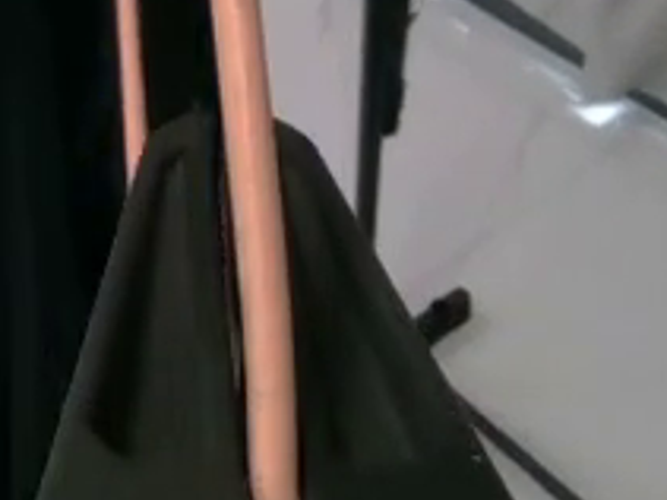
- In terms of distance from the camera, does the spot at (298, 83) exceed the spot at (504, 359)?
[A] Yes [B] No
- [A]
- Checking: how far is the spot at (482, 4) from my camera right now?
[A] 11.5 feet [B] 21.6 feet [C] 6.1 feet
- [C]
- Depth comparison between the spot at (406, 156) and the spot at (583, 416): which is farther?
[A] the spot at (406, 156) [B] the spot at (583, 416)
- [A]
- Which of the two, the spot at (295, 17) or the spot at (605, 223), is further from the camera?
[A] the spot at (295, 17) [B] the spot at (605, 223)
- [A]
